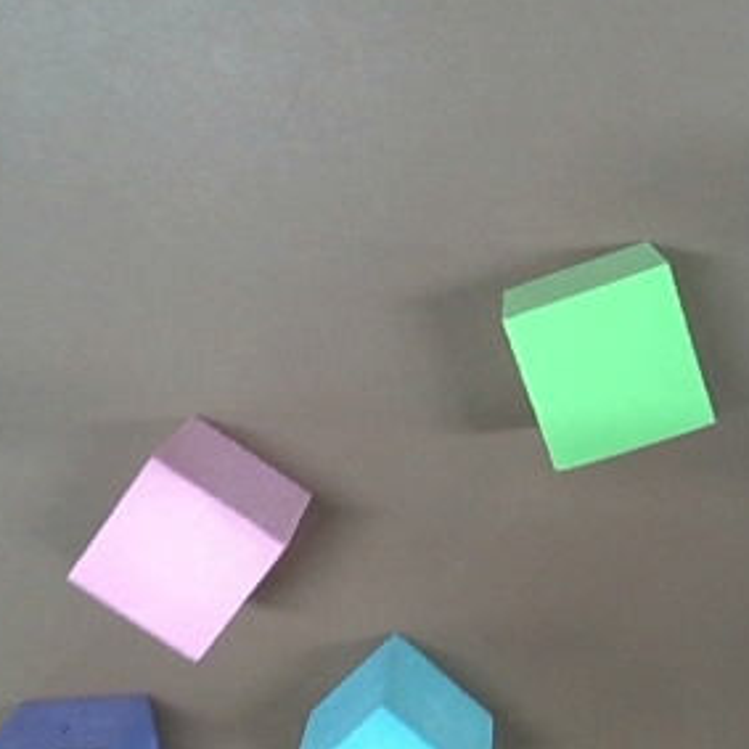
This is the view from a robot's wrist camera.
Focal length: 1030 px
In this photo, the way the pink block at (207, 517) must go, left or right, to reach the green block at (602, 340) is right.
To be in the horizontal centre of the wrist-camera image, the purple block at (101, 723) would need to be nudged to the right.
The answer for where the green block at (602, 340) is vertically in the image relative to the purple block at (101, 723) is up.
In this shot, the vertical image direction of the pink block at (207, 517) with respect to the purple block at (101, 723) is up.
